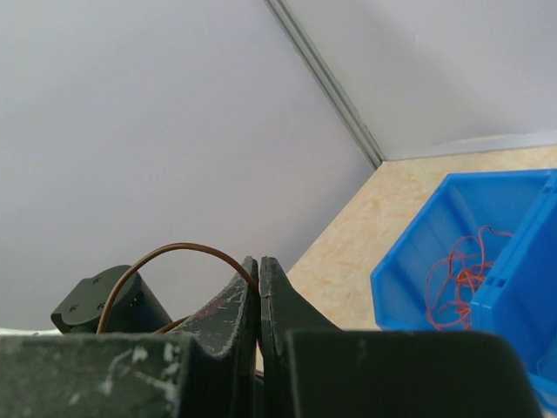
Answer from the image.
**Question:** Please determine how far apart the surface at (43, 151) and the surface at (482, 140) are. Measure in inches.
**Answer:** As the crow flies, the surface at (43, 151) to the surface at (482, 140) is 32.9 in.

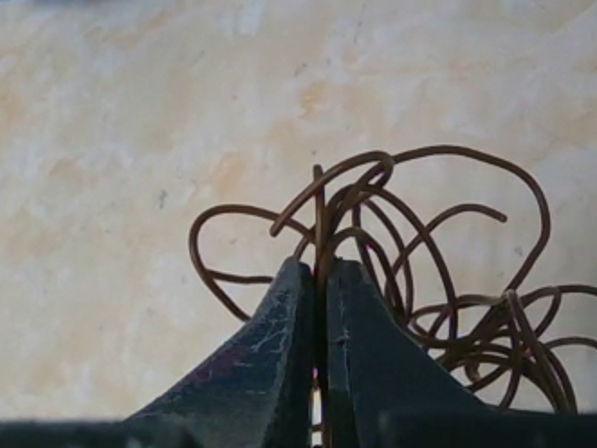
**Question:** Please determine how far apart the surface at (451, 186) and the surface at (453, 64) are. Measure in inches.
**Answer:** As the crow flies, the surface at (451, 186) to the surface at (453, 64) is 1.7 in.

